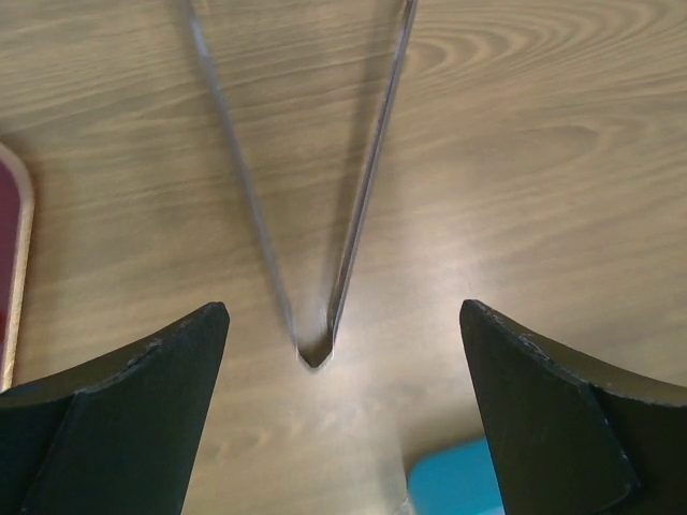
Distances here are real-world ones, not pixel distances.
Distance between the point at <542, 230> and the point at <134, 90> please
No need to be exact. Write numbers in words. Twenty-seven centimetres
Is the point at <1, 223> or the point at <542, 230> the nearer one? The point at <1, 223>
Say the depth of the point at <3, 371>. No need to be exact. Write numbers in words. Twenty-four centimetres
What's the camera's distance to the point at <350, 304>? No need to be exact. Write numbers in words. Twenty-seven centimetres
How far is the point at <366, 418> from where the picture was taken? No need to be exact. Write numbers in words. Twenty-nine centimetres
